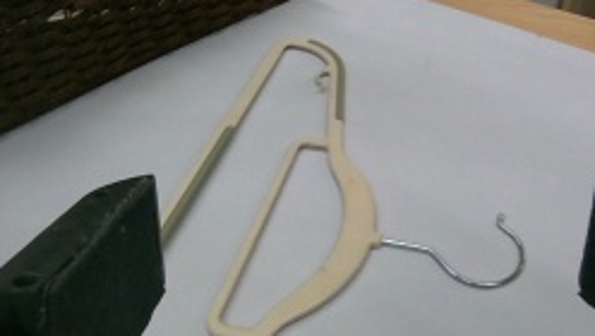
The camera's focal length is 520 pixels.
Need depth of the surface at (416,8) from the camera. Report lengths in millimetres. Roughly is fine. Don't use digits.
Four hundred ninety-eight millimetres
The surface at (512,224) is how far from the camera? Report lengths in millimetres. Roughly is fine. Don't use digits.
Two hundred ninety-one millimetres
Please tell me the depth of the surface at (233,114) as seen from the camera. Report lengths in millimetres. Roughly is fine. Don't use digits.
Three hundred ninety-one millimetres
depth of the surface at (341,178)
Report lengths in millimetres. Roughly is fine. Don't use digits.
Three hundred twenty-nine millimetres
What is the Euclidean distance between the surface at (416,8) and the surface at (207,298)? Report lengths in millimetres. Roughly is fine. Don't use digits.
Three hundred fifty-three millimetres
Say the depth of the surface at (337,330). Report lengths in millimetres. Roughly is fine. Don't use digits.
Two hundred fifty-five millimetres
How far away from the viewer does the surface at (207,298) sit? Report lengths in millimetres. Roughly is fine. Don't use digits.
Two hundred seventy-seven millimetres
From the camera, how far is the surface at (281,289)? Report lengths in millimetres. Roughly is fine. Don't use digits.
Two hundred seventy-seven millimetres
